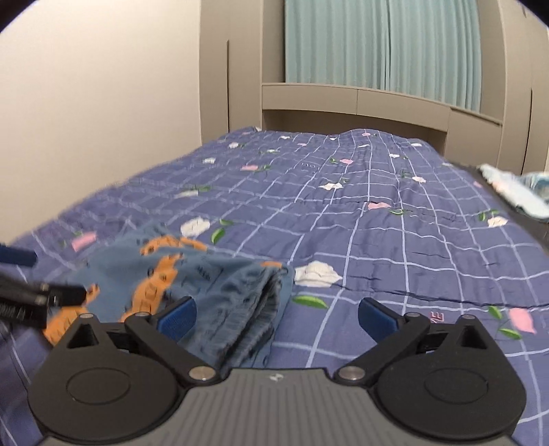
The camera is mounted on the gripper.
Find the depth of the quilt at (x=395, y=213). (Unit: cm) No need to be exact. Say it as you would aloud.
Answer:
Thirty-eight centimetres
Is the spot at pixel (x=259, y=84) more distant from the camera than 300 centimetres?
Answer:
No
Compare the depth of the teal curtain at (x=377, y=51) and the spot at pixel (x=349, y=175); which is closer to the camera?
Answer:
The spot at pixel (x=349, y=175)
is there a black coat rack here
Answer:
No
Can the camera see the pants right now?
Answer:
Yes
